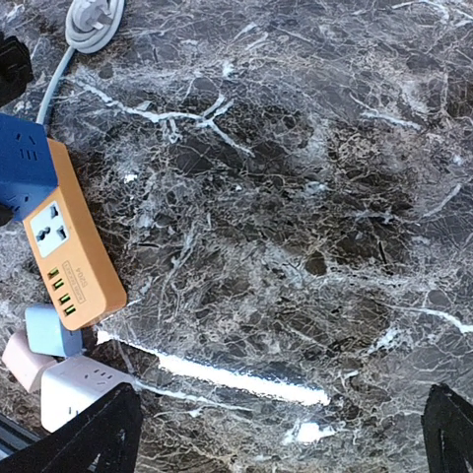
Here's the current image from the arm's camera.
How much does the wrist need to advance for the fingertips to be even with the white power strip at (x=76, y=383) in mm? No need to be exact. -> 66 millimetres more.
What's the approach-axis offset to the blue cube plug at (x=49, y=339) from the fingertips in mm? No need to be exact. -> Approximately 99 millimetres.
By how much should the gripper move forward to bring its tips level with the orange power strip at (x=87, y=291) in mm? No need to be exact. -> The orange power strip at (x=87, y=291) is 113 millimetres ahead.
